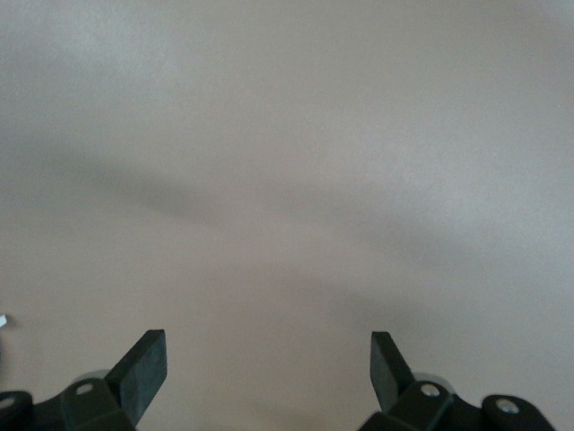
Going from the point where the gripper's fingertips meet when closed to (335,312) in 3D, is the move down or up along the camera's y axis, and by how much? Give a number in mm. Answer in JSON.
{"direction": "down", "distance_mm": 35}

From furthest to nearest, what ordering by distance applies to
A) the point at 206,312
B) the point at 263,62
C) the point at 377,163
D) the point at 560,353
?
the point at 560,353 > the point at 206,312 > the point at 377,163 > the point at 263,62

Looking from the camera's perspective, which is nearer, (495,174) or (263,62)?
(263,62)

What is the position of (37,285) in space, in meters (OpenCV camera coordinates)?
(-0.240, 0.062, 0.327)

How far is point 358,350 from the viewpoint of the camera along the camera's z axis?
37.9cm

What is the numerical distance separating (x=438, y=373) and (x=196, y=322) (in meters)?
0.279

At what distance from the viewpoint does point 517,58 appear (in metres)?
0.315

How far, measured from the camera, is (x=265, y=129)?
311mm

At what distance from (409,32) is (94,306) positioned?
0.388m

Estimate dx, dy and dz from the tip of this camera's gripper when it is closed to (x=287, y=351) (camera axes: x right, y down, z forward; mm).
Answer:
(8, 79, 207)

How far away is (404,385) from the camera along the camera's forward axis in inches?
4.44

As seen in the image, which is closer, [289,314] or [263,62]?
[263,62]

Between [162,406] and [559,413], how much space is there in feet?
1.568

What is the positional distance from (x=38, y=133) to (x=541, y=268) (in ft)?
1.674

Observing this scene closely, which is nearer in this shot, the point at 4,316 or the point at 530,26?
the point at 530,26

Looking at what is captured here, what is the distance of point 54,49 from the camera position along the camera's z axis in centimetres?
28.0

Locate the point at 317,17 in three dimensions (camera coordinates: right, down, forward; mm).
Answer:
(23, -170, 292)

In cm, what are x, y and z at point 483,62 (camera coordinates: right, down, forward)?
(17.7, -14.3, 31.4)

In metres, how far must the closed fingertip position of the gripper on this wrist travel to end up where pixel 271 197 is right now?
0.183

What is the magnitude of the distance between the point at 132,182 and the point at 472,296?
365 mm

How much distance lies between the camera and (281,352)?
1.215 feet

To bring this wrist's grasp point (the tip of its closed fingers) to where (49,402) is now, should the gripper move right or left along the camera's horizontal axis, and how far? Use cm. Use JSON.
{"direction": "left", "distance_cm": 6.4}

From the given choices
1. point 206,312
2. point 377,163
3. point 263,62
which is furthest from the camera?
point 206,312

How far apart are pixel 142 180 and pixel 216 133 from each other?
0.080 m

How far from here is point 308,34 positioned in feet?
0.965

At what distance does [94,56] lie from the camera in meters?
0.283

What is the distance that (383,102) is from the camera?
0.314m
